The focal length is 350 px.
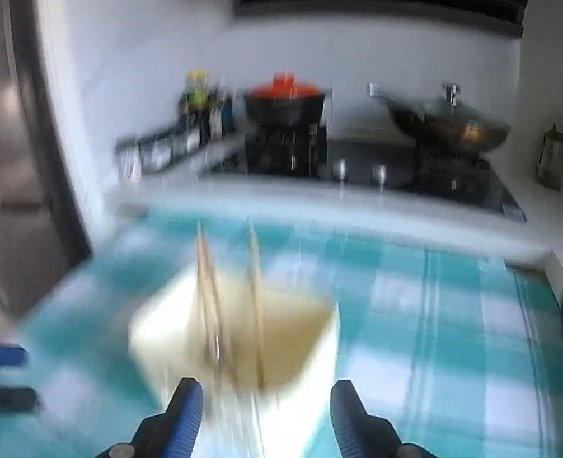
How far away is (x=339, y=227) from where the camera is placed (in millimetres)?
643

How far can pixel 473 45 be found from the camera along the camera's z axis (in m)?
0.839

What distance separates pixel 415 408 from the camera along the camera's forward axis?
0.320 meters

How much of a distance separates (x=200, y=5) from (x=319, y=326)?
3.997ft

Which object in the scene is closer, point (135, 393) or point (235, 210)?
point (135, 393)

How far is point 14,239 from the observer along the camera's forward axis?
1.000 metres

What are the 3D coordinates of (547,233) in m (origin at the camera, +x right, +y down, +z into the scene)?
(0.538, -0.021, 0.548)

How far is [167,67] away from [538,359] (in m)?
1.193

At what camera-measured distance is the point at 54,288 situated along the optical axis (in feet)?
3.381

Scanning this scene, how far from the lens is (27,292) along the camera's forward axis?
116.7 centimetres

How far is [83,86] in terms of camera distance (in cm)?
69.2

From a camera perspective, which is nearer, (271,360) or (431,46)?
(271,360)

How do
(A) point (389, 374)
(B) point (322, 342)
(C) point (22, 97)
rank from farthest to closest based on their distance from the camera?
(C) point (22, 97) > (A) point (389, 374) > (B) point (322, 342)

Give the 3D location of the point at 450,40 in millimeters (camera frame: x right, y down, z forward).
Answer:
(519, -613, 861)

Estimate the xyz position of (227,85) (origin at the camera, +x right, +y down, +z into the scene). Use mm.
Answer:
(-186, -527, 1168)

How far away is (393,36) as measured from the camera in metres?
0.924

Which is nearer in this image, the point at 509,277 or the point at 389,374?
the point at 389,374

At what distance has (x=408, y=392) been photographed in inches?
13.34

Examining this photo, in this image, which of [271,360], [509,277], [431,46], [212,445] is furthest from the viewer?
[431,46]

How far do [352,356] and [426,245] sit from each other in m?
0.300

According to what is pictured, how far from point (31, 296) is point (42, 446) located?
118.8 cm

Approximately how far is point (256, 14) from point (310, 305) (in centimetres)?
99.9

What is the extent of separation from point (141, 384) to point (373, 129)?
1.011 m
